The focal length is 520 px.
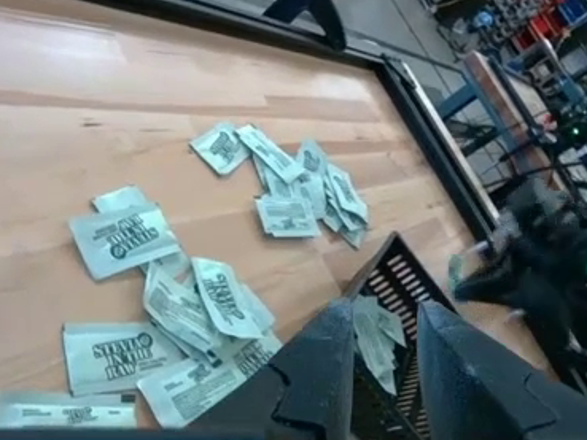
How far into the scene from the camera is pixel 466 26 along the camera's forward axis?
14.079ft

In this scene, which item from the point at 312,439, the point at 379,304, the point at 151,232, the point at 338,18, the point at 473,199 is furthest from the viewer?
the point at 473,199

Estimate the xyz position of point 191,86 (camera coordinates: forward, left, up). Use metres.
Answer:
(0.436, 0.082, 0.109)

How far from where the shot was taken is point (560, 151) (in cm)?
162.0

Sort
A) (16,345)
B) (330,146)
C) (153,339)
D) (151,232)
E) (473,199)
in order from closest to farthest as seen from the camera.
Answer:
(16,345) < (153,339) < (151,232) < (330,146) < (473,199)

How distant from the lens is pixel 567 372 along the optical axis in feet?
2.235

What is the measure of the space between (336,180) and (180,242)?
0.208 m

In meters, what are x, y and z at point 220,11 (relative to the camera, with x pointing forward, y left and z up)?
(0.508, 0.068, 0.199)

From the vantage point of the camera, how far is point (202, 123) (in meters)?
0.420

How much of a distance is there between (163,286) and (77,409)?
8.5cm

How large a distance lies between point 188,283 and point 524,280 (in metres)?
0.286

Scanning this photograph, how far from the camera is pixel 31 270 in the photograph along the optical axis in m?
0.262

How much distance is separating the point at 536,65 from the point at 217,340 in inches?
171.58

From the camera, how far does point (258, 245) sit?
388 millimetres

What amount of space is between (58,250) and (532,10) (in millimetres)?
4572

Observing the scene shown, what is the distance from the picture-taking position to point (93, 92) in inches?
13.99

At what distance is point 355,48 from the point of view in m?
0.731

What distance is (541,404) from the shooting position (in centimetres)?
6.3

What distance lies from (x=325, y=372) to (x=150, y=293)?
237 mm

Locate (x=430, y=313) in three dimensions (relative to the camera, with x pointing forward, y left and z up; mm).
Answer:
(101, -28, -19)

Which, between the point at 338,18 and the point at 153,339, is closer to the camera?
the point at 153,339

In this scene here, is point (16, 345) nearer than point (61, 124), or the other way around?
point (16, 345)

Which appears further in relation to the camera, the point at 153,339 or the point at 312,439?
the point at 153,339
